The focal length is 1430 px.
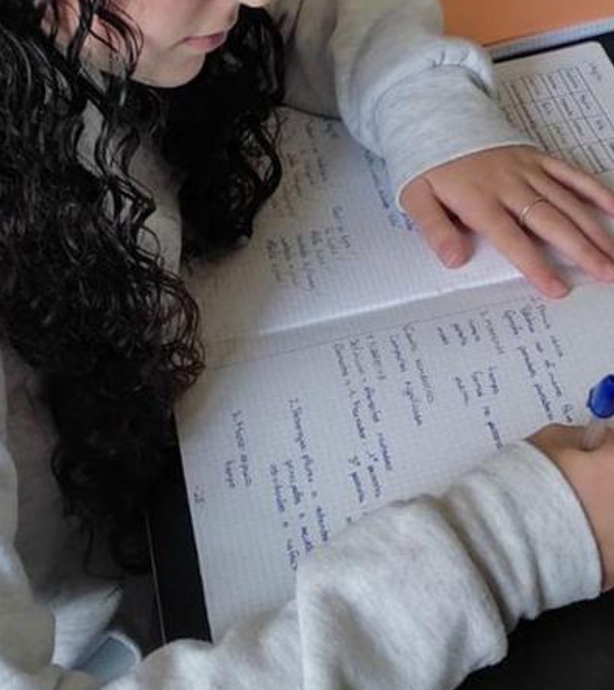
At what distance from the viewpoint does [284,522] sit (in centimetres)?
65

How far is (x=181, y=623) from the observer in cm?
63

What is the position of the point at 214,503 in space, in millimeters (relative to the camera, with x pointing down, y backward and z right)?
(73, -667, -42)

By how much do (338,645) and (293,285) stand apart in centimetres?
26

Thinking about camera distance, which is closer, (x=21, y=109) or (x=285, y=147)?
(x=21, y=109)

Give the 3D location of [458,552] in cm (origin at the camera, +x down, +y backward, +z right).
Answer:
(8, -58, 6)

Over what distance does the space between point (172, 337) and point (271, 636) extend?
205mm

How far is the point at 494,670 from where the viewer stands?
59cm

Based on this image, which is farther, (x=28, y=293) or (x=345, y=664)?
(x=28, y=293)

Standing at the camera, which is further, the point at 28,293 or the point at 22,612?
the point at 28,293

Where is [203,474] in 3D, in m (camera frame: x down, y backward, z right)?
(0.06, -0.68, -0.05)

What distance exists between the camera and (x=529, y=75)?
903mm

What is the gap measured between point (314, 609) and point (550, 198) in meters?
0.30

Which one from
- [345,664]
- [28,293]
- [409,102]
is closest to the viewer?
[345,664]

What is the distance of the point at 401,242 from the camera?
799 mm

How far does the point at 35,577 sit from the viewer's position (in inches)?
30.4

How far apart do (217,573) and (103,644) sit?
0.60ft

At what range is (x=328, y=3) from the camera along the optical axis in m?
0.94

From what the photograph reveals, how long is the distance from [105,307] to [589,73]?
0.37 meters

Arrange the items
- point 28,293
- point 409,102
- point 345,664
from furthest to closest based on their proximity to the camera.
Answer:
point 409,102 → point 28,293 → point 345,664

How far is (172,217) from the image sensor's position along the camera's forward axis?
0.82m

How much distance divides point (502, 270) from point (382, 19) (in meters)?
0.23

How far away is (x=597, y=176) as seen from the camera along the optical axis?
80cm
